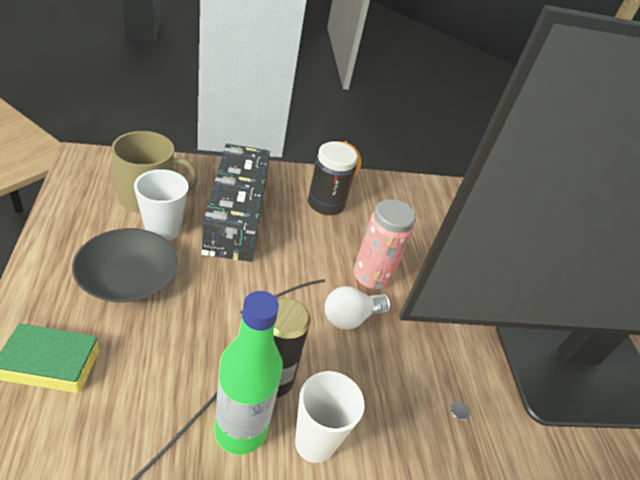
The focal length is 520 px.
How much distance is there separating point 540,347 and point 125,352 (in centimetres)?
57.0

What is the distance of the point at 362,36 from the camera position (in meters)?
3.520

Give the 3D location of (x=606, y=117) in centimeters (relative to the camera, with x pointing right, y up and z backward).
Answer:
(24.0, 10.3, -43.2)

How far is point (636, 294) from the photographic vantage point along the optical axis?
61.0cm

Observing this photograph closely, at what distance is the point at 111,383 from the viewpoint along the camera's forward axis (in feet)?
1.978

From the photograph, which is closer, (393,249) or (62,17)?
(393,249)

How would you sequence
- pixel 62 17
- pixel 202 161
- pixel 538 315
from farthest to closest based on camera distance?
pixel 62 17 > pixel 202 161 > pixel 538 315

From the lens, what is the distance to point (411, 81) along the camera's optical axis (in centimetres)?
316.4

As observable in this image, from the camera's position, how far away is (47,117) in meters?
2.263

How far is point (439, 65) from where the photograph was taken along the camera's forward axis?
340.9 centimetres

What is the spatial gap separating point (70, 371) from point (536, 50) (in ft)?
1.829

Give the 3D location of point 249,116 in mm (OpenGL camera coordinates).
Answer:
(-300, 525, -2196)

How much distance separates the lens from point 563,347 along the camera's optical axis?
73.7 centimetres

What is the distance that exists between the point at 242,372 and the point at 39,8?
327.6 cm

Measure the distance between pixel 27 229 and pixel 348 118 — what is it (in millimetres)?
2148

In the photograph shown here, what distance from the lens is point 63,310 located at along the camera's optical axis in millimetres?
660

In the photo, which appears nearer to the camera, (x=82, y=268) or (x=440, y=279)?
(x=440, y=279)
